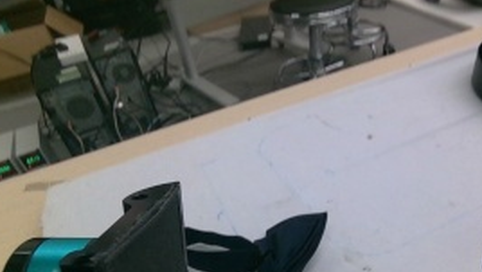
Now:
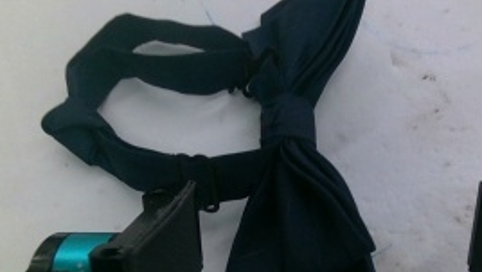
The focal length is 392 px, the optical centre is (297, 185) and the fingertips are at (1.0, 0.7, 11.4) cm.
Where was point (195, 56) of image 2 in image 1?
[224, 253]
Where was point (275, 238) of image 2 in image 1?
out of view
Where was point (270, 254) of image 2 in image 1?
out of view
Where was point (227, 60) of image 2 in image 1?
[244, 255]
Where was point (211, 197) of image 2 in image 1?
out of view
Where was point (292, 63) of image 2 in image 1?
[282, 258]
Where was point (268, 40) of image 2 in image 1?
[270, 244]
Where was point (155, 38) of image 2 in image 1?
[200, 241]
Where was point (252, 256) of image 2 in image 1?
out of view
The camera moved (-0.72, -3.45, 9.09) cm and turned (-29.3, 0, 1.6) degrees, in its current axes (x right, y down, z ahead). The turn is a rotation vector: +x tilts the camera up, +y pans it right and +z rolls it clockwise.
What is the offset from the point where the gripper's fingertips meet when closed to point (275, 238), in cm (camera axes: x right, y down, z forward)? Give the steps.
Match in image 1: out of view, so can't triangulate
Estimated depth ≈ 12.8 cm
Right of the camera = (x - centre x) * depth / focal length = (275 - 297) * 12.8 / 392 = -0.7 cm
Down from the camera = (y - centre y) * depth / focal length = (238 - 185) * 12.8 / 392 = 1.7 cm
Offset = (right, down, depth) - fingertips = (-0.7, 1.7, 12.8) - (1.0, 0.7, 11.4) = (-1.7, 1.0, 1.4) cm
If I closed now, would that point be between the fingertips? maybe
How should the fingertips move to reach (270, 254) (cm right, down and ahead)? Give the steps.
Match in image 1: out of view, so can't triangulate
Estimated depth ≈ 12.7 cm
Right of the camera = (x - centre x) * depth / focal length = (270 - 297) * 12.7 / 392 = -0.9 cm
Down from the camera = (y - centre y) * depth / focal length = (254 - 185) * 12.7 / 392 = 2.2 cm
Offset = (right, down, depth) - fingertips = (-0.9, 2.2, 12.7) - (1.0, 0.7, 11.4) = (-1.9, 1.5, 1.3) cm
If I closed now, would that point be between the fingertips? no
